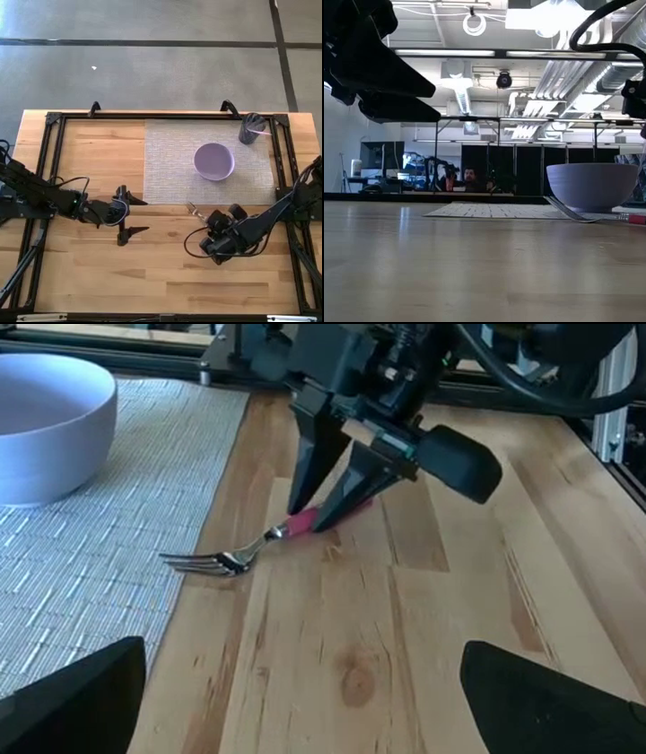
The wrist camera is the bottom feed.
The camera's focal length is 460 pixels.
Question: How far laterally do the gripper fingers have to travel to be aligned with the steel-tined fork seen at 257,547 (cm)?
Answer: It's 2.1 cm to the left.

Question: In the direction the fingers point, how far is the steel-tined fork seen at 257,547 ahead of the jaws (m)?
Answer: 0.216 m along the approach axis.

